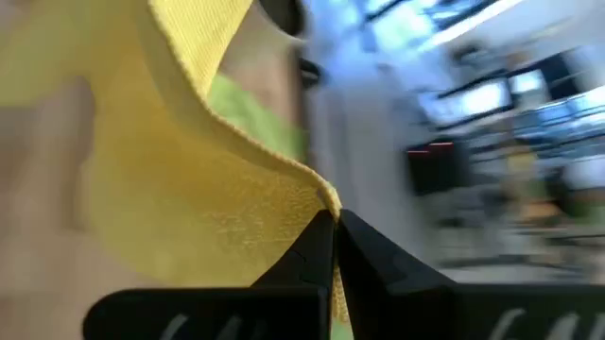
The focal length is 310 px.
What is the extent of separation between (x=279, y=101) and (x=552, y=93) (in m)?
4.03

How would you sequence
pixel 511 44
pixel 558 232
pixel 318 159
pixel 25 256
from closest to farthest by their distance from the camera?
pixel 25 256, pixel 318 159, pixel 558 232, pixel 511 44

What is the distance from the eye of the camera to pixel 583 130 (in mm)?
3218

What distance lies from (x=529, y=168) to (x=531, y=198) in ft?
1.11

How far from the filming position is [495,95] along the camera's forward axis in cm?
363.9

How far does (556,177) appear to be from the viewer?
3.27 metres

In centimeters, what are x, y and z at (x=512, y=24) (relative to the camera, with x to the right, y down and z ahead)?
(251.6, -178.8, 367.3)

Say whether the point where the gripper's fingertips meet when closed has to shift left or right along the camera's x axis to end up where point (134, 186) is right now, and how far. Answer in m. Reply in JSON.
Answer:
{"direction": "left", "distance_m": 0.197}

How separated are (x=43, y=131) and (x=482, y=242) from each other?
3952mm

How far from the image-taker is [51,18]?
331mm

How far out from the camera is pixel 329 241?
7.9 cm

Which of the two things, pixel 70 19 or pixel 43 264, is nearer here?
pixel 43 264

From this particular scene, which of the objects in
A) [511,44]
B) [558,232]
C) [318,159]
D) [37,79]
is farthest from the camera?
[511,44]

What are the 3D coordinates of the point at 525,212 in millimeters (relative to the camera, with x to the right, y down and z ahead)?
(2424, 460, 3344)

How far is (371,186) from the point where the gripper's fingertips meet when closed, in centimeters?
265.2

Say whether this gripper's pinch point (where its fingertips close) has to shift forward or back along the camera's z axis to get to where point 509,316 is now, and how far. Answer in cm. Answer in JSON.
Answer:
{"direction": "back", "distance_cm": 7.4}

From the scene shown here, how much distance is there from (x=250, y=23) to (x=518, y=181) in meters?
3.88

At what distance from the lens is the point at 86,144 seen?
1.094 ft

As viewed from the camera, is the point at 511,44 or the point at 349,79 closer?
the point at 349,79

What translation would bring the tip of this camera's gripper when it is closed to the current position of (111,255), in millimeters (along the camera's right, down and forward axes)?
(-217, 71, 213)

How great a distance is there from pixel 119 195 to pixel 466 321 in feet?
1.22

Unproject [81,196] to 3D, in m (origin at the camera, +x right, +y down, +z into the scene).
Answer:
(-0.234, 0.027, 0.317)

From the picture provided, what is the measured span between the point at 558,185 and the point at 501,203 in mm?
567

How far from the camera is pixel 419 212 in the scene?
3.21 m

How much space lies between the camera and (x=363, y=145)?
279.6cm

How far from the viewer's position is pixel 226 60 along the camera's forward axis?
0.52 meters
